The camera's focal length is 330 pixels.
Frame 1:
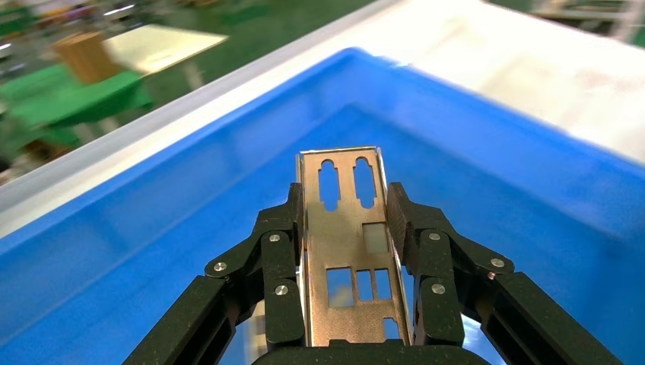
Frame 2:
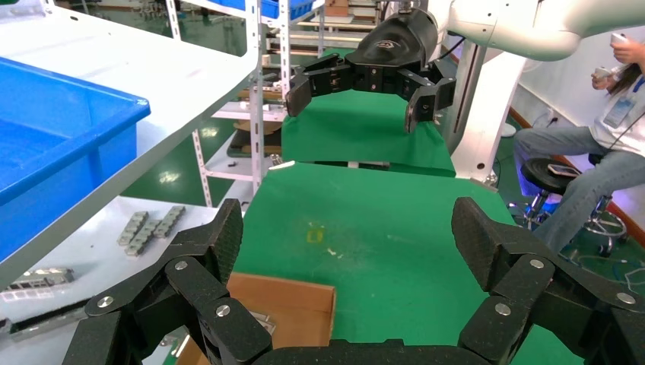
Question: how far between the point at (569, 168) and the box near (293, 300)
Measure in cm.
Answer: 181.6

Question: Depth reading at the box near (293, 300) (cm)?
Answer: 51.5

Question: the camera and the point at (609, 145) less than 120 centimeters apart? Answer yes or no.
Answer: No.

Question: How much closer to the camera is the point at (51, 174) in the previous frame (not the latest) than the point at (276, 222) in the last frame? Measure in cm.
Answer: 37.0

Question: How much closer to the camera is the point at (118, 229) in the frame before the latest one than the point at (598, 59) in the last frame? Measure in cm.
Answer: 223.1

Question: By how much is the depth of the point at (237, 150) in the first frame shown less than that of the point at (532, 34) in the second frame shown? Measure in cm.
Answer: 14.6

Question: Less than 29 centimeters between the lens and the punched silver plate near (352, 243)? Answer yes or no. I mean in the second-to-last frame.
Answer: Yes.

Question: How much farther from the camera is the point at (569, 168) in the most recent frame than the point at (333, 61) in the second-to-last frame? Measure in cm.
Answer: 135.7

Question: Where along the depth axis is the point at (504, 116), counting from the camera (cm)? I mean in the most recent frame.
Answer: 174.2

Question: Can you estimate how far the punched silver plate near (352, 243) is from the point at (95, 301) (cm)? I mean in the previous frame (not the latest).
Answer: 22.2

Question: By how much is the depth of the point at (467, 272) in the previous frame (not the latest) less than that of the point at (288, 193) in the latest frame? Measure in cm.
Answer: 67.1

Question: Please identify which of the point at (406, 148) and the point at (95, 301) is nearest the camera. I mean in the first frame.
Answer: point at (95, 301)

